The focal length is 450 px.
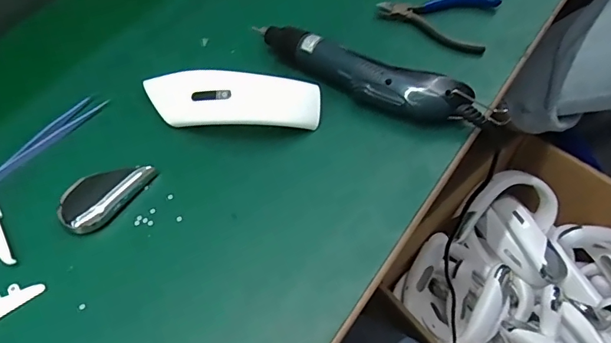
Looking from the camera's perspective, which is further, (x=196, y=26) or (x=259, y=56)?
(x=196, y=26)

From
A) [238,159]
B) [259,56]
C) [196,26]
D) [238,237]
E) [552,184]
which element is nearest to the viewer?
[238,237]

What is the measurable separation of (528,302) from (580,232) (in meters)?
0.18

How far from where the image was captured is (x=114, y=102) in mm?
442

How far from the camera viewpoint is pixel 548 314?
0.83 metres

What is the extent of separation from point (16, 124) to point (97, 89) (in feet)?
0.27

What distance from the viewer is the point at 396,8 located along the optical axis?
0.49 meters

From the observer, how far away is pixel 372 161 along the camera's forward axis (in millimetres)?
401

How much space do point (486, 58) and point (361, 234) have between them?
0.763 feet

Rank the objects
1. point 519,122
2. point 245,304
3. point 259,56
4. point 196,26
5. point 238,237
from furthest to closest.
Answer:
point 519,122
point 196,26
point 259,56
point 238,237
point 245,304

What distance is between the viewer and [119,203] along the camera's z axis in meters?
0.39

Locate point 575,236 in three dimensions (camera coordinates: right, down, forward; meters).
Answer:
(0.547, 0.132, 0.913)

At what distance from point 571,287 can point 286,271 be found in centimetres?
76.3

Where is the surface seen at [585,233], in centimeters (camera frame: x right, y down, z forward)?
(59.4, 13.1, 95.8)

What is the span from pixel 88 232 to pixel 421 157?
0.29 meters

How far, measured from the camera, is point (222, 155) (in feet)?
1.34

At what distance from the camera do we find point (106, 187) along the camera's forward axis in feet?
1.28

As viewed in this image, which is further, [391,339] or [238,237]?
[391,339]

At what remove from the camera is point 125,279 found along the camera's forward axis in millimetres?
349

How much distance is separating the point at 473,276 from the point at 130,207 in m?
0.78

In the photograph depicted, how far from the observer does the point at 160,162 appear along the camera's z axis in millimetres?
406

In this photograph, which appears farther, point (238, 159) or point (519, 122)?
point (519, 122)

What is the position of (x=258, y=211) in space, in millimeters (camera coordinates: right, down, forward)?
(-40, 34, 382)
